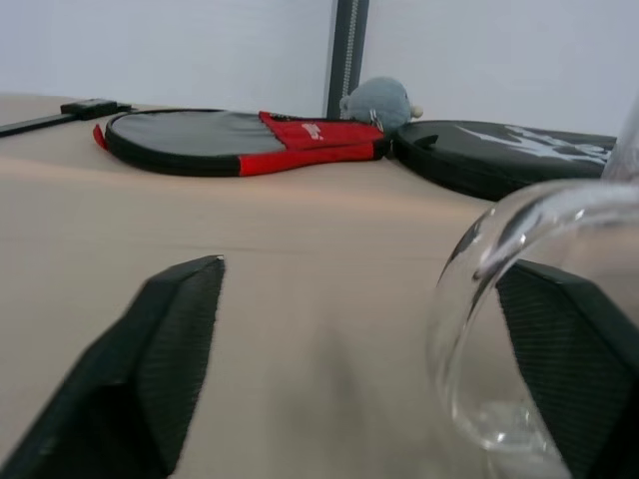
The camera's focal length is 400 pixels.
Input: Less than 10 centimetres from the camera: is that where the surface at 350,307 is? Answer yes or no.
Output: No
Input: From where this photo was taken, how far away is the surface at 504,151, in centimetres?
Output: About 38.1 centimetres.
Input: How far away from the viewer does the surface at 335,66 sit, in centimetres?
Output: It's about 74.7 centimetres away.
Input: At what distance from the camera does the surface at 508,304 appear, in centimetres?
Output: 9.3 centimetres.
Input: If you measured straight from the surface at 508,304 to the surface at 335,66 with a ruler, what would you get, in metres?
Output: They're about 0.740 metres apart.
